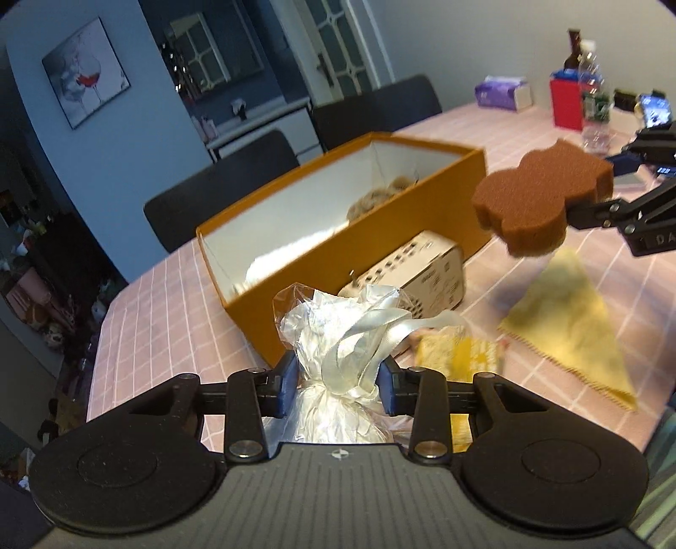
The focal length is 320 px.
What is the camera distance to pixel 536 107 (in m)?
0.681

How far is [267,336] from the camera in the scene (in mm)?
247

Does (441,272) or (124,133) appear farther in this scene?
(124,133)

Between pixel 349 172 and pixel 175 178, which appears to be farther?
pixel 175 178

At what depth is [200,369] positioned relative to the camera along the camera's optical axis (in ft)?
1.141

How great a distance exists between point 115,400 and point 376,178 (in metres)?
0.523

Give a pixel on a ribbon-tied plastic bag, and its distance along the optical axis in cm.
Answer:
[338,338], 14.0 cm

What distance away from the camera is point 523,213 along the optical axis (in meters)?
0.185

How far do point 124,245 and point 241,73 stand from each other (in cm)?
156.2

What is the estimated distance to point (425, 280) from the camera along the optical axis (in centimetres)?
25.2

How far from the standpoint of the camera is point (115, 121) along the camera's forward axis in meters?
1.297

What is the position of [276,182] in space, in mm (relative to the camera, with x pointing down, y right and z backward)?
(-134, -84, -401)

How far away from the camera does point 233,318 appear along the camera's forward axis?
0.226 metres

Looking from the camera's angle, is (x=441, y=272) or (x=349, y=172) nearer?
(x=441, y=272)

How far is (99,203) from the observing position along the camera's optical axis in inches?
57.53

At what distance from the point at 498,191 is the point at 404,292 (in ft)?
0.353

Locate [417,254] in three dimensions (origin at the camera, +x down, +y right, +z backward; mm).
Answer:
(-25, 66, -261)

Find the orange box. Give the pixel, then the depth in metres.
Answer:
(321,270), 0.244 metres

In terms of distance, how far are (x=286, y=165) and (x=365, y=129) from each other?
256 mm
